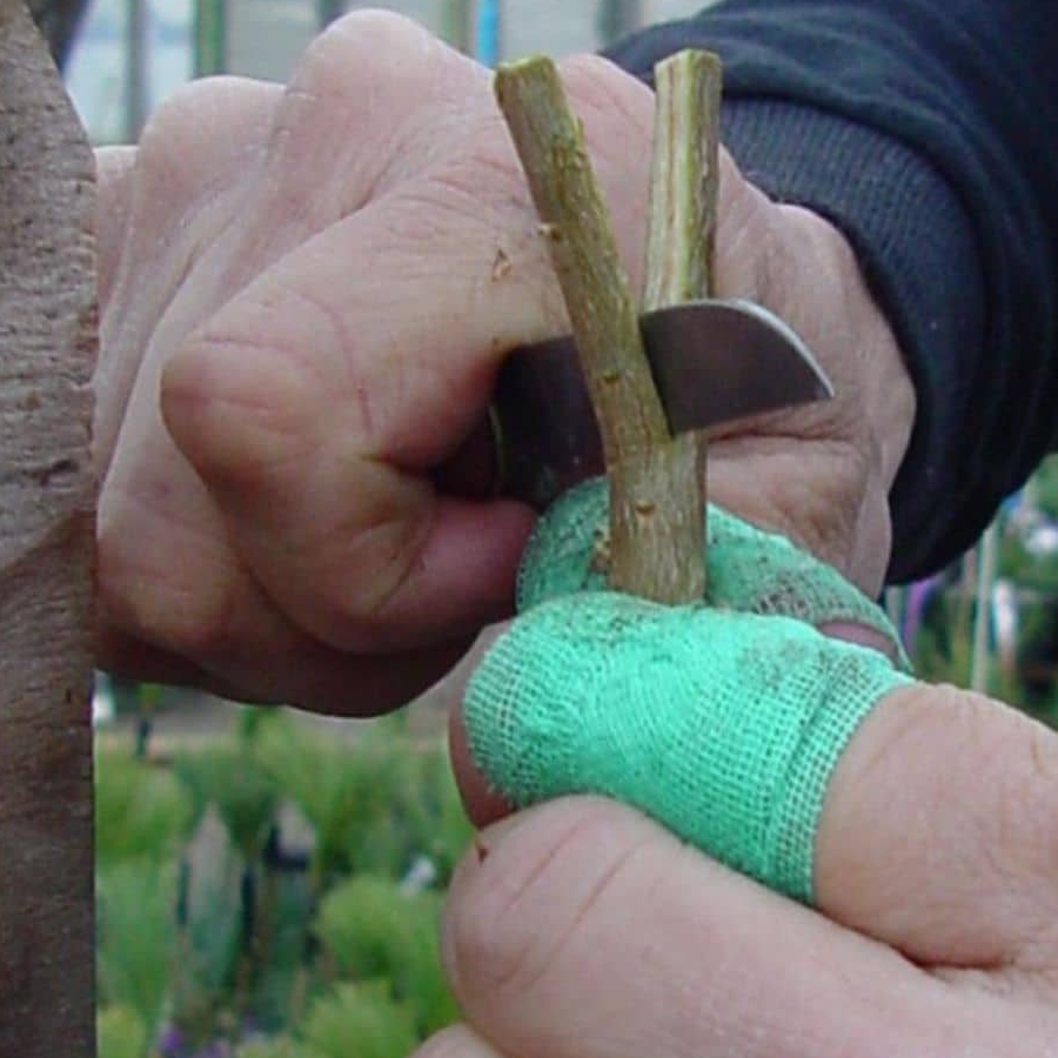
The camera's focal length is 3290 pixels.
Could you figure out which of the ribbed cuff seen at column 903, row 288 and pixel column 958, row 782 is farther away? ribbed cuff seen at column 903, row 288
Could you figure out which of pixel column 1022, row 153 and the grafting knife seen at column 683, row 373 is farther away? pixel column 1022, row 153
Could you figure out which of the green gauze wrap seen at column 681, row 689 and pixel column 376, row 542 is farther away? pixel column 376, row 542
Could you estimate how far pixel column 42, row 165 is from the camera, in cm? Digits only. 31.7
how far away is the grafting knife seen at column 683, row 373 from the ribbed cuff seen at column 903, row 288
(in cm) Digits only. 12.1
